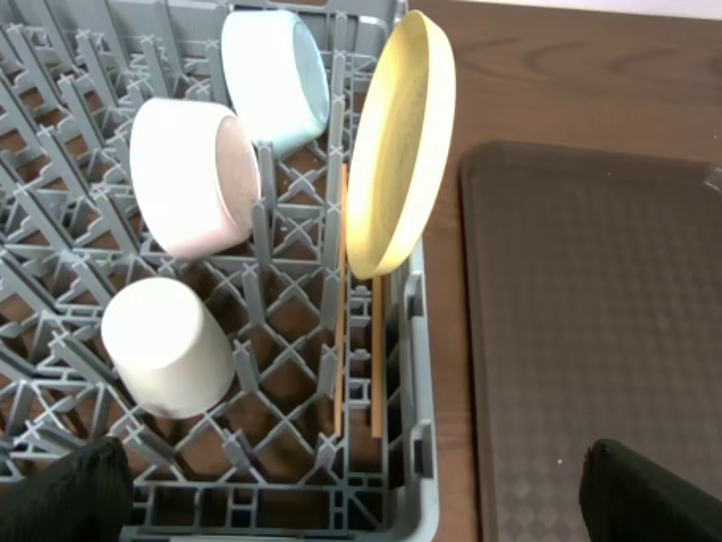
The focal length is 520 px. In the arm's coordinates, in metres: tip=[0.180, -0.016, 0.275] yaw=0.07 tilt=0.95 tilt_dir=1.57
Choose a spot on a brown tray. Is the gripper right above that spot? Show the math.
Brown tray: at (643, 341)
Spot straight below the gripper: (308, 536)
Error right in the picture ≈ 0.278 m
Error up in the picture ≈ 0.151 m
Picture right, in the arm's axes = (cos(yaw), sin(yaw)) = (cos(0.07), sin(0.07)) = (0.998, 0.070)
Picture up, in the arm's axes = (-sin(yaw), cos(yaw)) = (-0.070, 0.998)
Move = error right × picture right + error up × picture up = 0.278 × (0.998, 0.070) + 0.151 × (-0.070, 0.998) = (0.267, 0.170) m
New position = tip + move = (0.180, -0.016) + (0.267, 0.170) = (0.447, 0.154) m
Length of the move = √(0.267² + 0.170²) = 0.317 m
Lined up (within 0.02 m)? 0.317 ≥ 0.02, so no
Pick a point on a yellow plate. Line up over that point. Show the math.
Yellow plate: at (404, 132)
Spot straight below the gripper: (308, 536)
Error right in the picture ≈ 0.059 m
Error up in the picture ≈ 0.276 m
Picture right, in the arm's axes = (cos(yaw), sin(yaw)) = (cos(0.07), sin(0.07)) = (0.998, 0.070)
Picture up, in the arm's axes = (-sin(yaw), cos(yaw)) = (-0.070, 0.998)
Move = error right × picture right + error up × picture up = 0.059 × (0.998, 0.070) + 0.276 × (-0.070, 0.998) = (0.040, 0.280) m
New position = tip + move = (0.180, -0.016) + (0.040, 0.280) = (0.220, 0.264) m
Length of the move = √(0.040² + 0.280²) = 0.283 m
Lined up to begin with (within 0.02 m)? 0.283 ≥ 0.02, so no
